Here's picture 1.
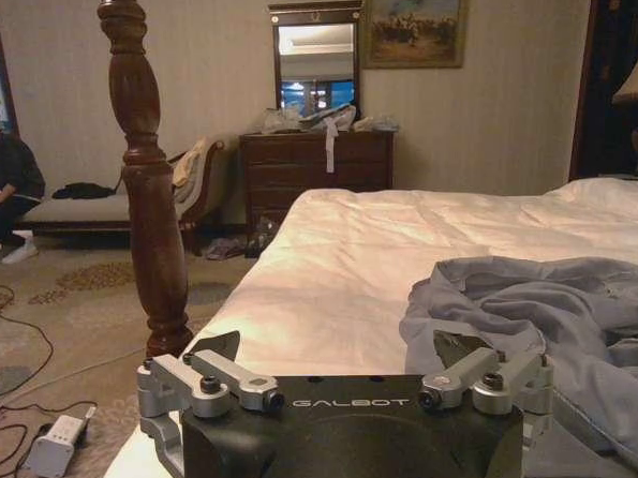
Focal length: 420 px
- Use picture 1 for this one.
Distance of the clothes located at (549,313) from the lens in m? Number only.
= 0.40
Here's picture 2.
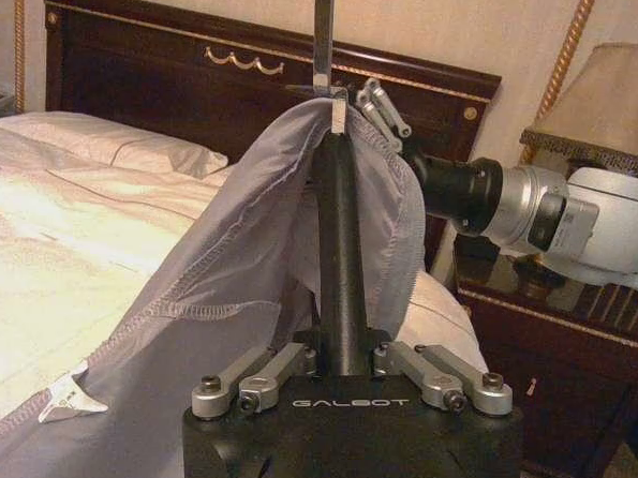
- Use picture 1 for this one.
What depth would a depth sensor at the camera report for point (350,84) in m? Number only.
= 3.58
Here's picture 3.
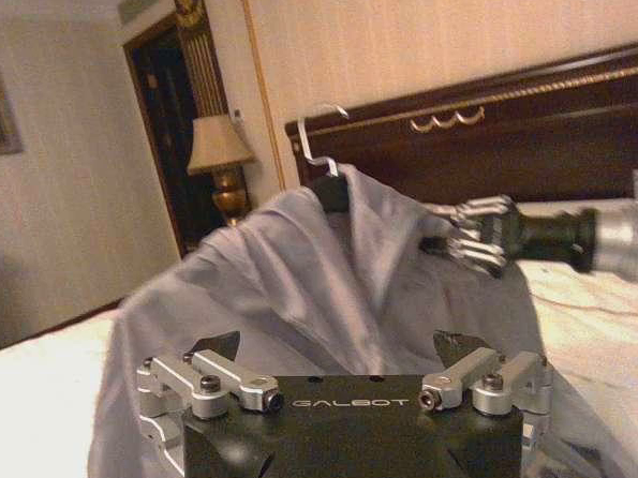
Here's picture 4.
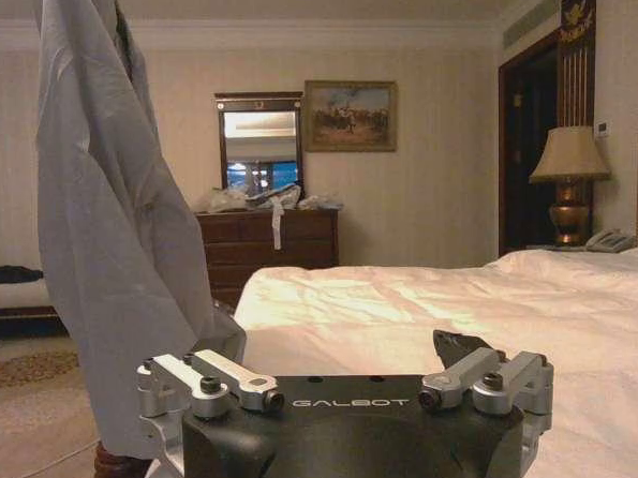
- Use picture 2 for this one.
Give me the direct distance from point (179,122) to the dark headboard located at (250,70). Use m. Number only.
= 0.41
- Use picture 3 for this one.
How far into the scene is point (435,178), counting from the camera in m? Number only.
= 2.03
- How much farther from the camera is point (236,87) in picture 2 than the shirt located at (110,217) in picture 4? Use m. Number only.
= 1.34
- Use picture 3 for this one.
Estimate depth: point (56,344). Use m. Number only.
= 1.36
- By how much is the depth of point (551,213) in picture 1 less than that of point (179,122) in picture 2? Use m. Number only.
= 0.53
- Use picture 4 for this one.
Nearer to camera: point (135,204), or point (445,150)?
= point (135,204)
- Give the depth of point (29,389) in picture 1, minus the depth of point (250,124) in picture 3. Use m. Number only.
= -1.28
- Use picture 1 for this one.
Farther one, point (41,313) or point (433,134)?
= point (433,134)
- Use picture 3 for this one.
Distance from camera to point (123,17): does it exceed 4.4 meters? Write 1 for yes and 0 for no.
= 0
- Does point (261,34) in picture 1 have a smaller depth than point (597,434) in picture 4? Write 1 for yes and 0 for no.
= 0
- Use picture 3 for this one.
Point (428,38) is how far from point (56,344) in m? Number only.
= 1.92
